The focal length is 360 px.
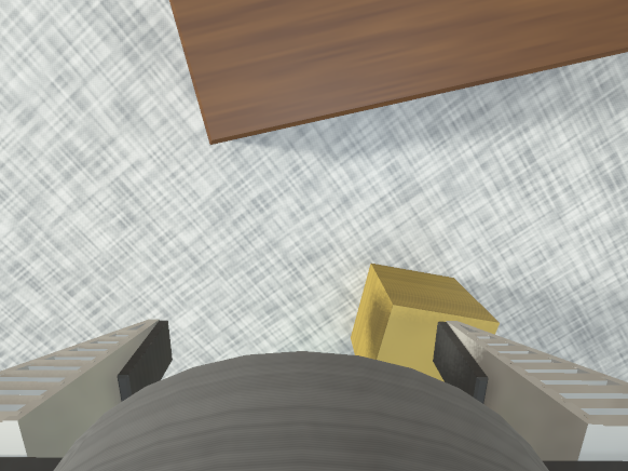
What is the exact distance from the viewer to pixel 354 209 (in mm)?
146

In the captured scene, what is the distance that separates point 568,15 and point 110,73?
0.142m

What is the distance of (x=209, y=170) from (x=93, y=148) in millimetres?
43

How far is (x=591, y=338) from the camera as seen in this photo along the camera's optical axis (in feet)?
0.557

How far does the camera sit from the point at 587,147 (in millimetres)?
144

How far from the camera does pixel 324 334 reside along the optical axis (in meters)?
0.162

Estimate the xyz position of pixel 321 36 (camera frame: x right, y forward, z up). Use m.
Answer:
(0.002, 0.099, 0.054)

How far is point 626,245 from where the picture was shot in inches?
6.17

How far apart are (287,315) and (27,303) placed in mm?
111

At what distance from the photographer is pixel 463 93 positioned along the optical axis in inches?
5.32

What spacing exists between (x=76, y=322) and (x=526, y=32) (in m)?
0.193

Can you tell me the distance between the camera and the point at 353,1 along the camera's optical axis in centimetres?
9.7

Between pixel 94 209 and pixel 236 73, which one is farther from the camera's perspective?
pixel 94 209

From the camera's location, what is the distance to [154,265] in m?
0.149

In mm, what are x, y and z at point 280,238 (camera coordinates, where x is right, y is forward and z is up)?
(-14, 148, -1)

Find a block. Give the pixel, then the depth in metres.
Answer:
[411, 315], 0.120 metres
